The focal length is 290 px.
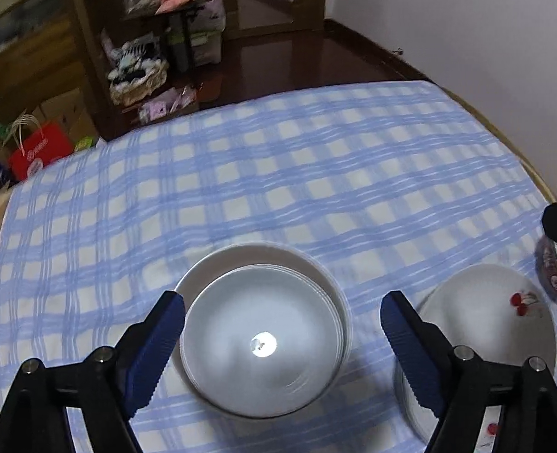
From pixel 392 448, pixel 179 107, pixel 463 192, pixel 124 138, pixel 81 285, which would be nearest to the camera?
pixel 392 448

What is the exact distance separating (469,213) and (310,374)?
273 millimetres

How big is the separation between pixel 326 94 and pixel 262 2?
208.0cm

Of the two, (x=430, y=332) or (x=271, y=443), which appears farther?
(x=271, y=443)

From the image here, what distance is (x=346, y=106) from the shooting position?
409mm

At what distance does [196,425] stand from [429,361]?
0.693 feet

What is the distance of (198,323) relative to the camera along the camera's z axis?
7.83 inches

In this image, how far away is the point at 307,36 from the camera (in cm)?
172.0

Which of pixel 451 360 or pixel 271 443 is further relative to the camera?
pixel 271 443

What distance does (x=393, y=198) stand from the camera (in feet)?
1.032

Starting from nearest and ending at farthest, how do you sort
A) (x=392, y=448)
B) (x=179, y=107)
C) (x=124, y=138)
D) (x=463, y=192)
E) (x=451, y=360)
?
(x=451, y=360) → (x=392, y=448) → (x=463, y=192) → (x=124, y=138) → (x=179, y=107)

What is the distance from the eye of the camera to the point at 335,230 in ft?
0.942

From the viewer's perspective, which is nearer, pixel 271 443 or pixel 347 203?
pixel 271 443

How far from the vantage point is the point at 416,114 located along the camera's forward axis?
408mm

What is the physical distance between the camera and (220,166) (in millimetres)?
348

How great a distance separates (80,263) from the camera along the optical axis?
0.282m

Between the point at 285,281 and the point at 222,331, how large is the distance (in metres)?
0.062

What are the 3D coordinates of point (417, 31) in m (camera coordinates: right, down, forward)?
(0.729, -1.024, 1.114)

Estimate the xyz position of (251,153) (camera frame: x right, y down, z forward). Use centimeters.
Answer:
(-3.5, -9.4, 36.2)

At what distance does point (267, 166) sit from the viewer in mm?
350

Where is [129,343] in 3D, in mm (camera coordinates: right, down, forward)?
(-45, 36, 73)

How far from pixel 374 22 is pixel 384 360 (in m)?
1.854

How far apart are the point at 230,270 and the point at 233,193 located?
127 millimetres
